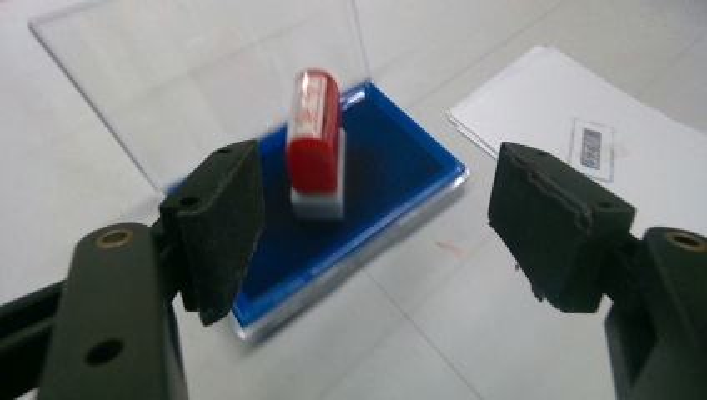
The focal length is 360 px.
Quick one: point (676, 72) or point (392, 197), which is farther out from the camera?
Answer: point (676, 72)
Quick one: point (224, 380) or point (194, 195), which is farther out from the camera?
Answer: point (224, 380)
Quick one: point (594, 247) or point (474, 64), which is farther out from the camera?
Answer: point (474, 64)
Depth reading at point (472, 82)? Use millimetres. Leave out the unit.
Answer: 245
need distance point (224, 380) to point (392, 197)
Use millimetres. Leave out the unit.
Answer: 112
